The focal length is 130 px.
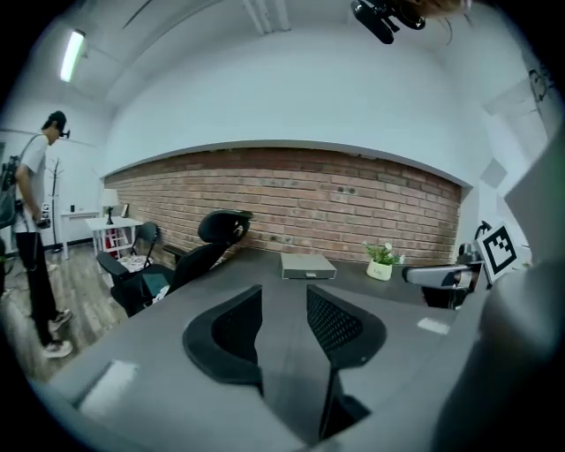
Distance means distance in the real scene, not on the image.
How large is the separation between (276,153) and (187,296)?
2.762ft

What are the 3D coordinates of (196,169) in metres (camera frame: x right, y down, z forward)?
(-0.670, -0.419, 0.885)

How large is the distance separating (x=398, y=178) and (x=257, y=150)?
932 mm

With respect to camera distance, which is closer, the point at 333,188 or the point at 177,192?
the point at 333,188

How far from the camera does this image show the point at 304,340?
0.800 feet

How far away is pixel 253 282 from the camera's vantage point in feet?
1.52

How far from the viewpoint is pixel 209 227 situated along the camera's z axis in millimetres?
446

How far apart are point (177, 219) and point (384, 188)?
1539mm

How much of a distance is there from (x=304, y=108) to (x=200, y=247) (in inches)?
33.36

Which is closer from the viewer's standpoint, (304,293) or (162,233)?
(304,293)

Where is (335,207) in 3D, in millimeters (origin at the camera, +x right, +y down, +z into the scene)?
(305, -96, 759)

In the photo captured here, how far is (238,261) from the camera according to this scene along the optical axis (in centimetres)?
62.1

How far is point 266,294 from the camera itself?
1.326 feet

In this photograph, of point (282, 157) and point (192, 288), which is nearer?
point (192, 288)

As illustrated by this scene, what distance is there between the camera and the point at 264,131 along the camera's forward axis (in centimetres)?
65.6

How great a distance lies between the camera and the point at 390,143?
0.55 metres

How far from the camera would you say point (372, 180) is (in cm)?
70.8
